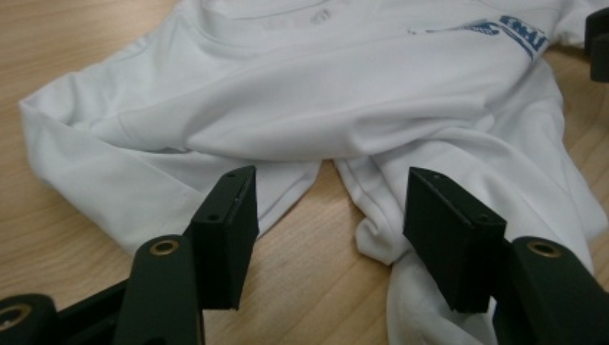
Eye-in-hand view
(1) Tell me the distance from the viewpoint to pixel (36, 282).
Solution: 10.8 cm
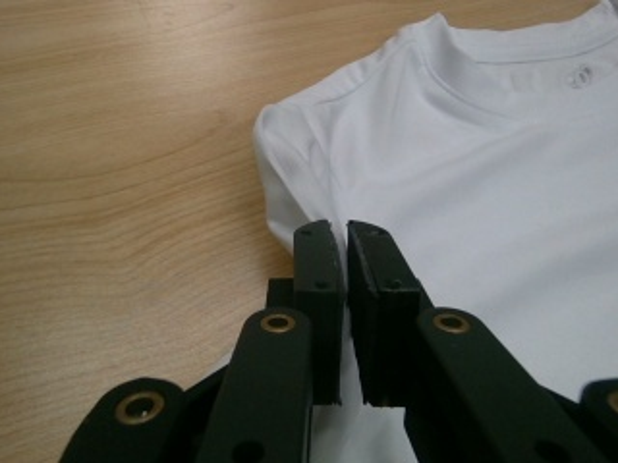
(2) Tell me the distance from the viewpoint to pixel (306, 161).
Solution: 13.3 cm
